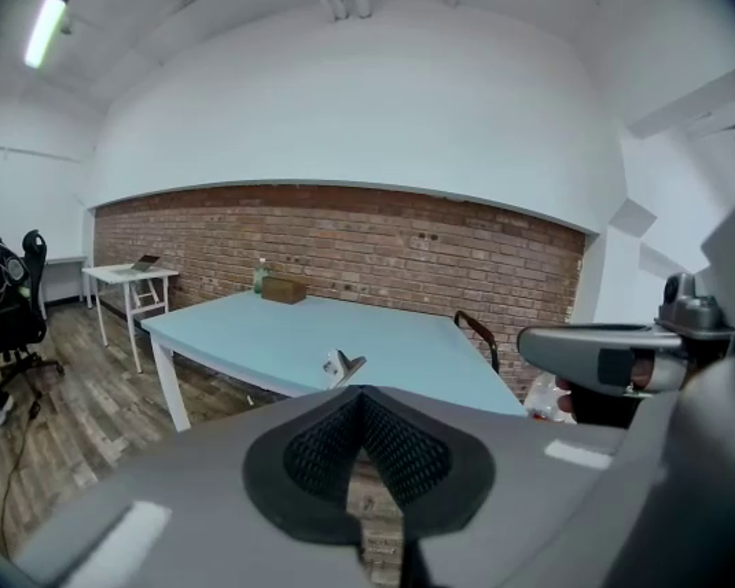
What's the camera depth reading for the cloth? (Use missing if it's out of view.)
missing
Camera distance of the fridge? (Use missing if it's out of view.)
missing
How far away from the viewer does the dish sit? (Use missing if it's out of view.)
missing
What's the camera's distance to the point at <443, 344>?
0.777m
